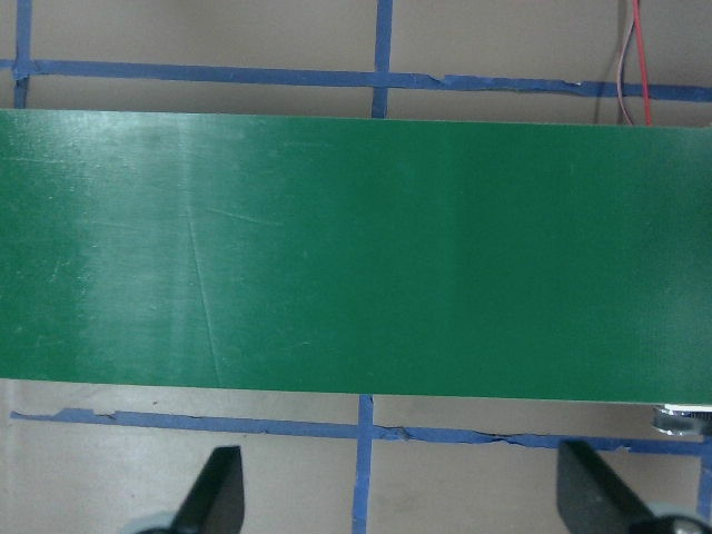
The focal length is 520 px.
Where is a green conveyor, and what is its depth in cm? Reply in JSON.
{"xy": [206, 250], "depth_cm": 28.6}
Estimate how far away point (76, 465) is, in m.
0.367
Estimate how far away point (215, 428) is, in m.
0.363
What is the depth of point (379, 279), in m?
0.284
